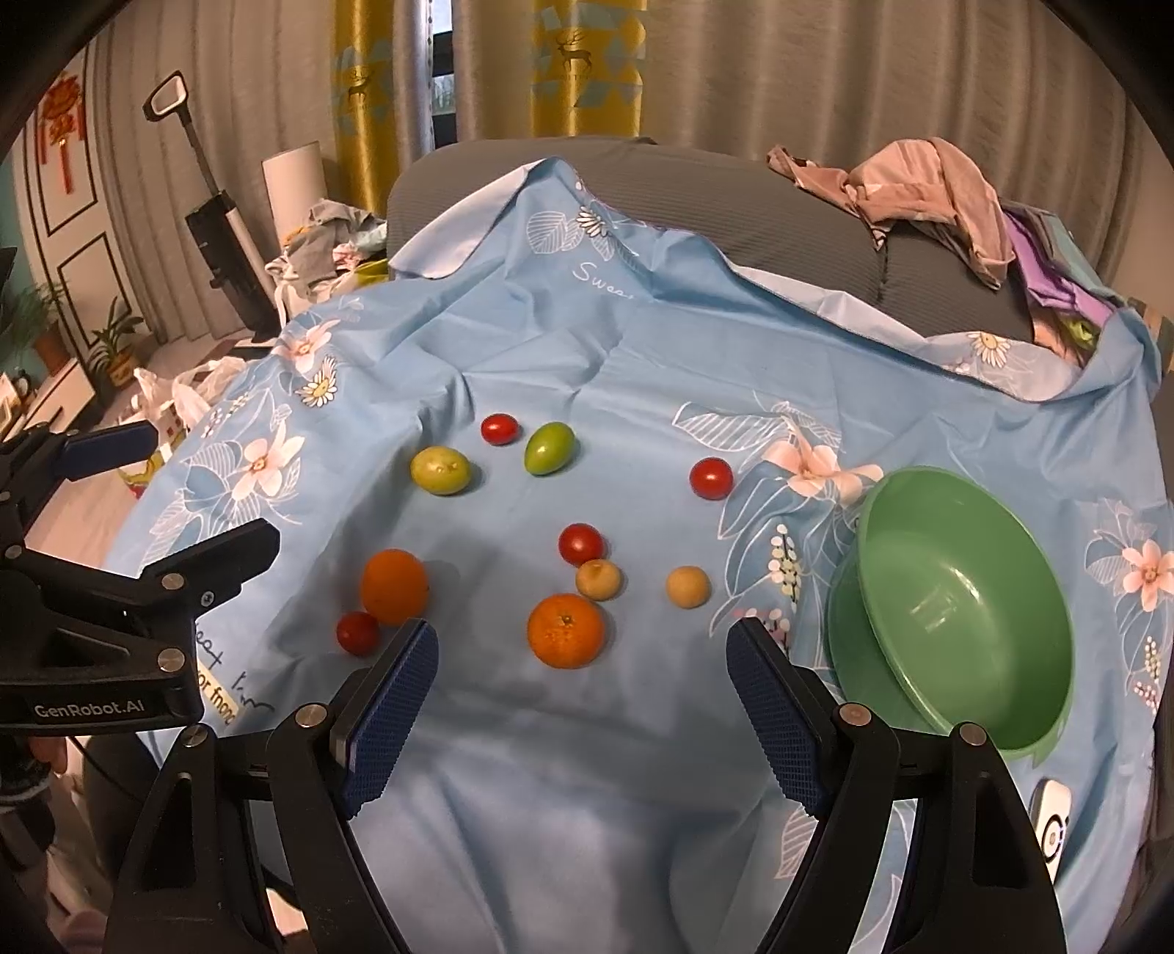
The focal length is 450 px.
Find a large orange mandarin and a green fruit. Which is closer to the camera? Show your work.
Large orange mandarin: pixel (564, 627), depth ≈ 23.0 cm
Green fruit: pixel (552, 445), depth ≈ 32.9 cm
Depths: 23.0 < 32.9
Answer: large orange mandarin
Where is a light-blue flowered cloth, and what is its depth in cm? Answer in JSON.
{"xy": [605, 806], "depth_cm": 18.1}
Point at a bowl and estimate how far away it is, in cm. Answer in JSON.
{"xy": [963, 601], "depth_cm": 25.4}
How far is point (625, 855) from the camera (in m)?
0.172
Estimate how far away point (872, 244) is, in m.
0.450
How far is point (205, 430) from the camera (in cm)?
37.0
